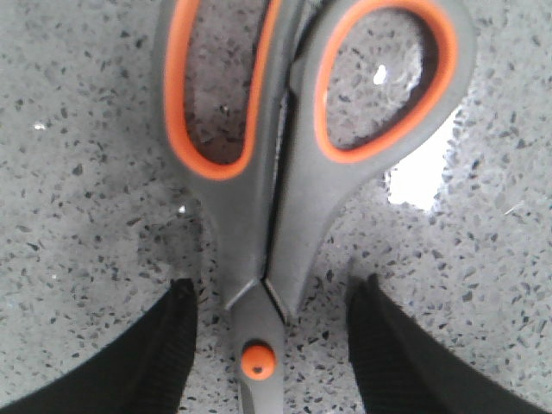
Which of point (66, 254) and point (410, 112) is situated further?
point (66, 254)

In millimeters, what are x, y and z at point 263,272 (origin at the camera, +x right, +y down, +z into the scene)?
(-4, 23, 121)

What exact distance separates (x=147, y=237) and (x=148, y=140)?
0.03 meters

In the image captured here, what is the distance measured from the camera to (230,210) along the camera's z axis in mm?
117

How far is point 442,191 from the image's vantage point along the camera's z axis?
11.9 centimetres

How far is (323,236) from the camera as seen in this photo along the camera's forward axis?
11.8 cm

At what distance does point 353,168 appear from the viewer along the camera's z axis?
0.360 feet

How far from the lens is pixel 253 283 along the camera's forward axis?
0.12 meters

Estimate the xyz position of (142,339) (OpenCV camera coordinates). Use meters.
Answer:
(-0.025, 0.028, 0.081)

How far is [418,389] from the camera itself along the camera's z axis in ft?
0.23

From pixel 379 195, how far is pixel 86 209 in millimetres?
87

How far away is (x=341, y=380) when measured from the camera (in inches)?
5.17

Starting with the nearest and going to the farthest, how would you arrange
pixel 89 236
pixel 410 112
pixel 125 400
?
pixel 125 400
pixel 410 112
pixel 89 236

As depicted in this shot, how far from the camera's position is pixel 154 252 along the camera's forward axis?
5.10 inches

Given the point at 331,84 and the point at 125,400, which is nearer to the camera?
the point at 125,400

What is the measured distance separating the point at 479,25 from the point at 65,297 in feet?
0.47

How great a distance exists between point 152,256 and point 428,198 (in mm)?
83

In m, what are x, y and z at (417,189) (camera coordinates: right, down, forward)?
(0.039, 0.000, 0.119)

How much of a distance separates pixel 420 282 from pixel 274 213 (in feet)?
0.15

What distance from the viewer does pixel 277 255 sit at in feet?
0.39

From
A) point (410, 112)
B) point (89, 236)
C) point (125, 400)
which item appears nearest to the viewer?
point (125, 400)

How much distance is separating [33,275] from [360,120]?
0.362 ft

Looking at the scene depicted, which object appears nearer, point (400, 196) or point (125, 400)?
point (125, 400)
